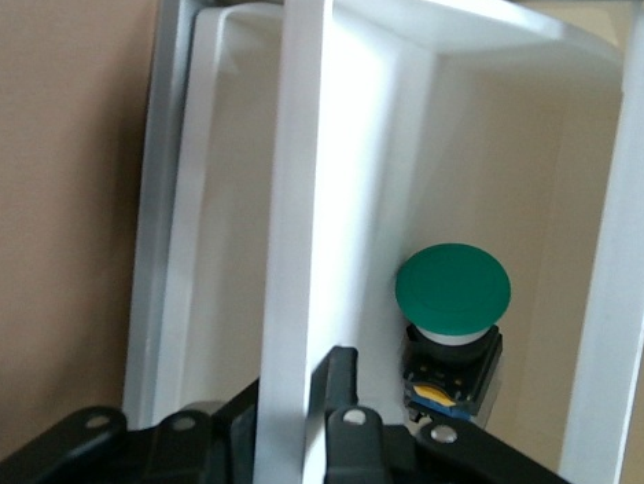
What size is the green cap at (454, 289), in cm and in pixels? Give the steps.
Physical span ≈ 4.1 cm
Edges: (396, 289), (510, 289)
Apparent span = 510 - 396 = 114 px
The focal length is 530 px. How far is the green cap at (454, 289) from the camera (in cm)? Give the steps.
Depth = focal length · physical span / apparent span = 530 · 4.1 / 114 = 19.1 cm
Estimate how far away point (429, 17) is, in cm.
13.6
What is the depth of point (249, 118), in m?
0.188
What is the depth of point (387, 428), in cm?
12.3
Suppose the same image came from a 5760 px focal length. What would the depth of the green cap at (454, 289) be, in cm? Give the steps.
Depth = focal length · physical span / apparent span = 5760 · 4.1 / 114 = 207.2 cm
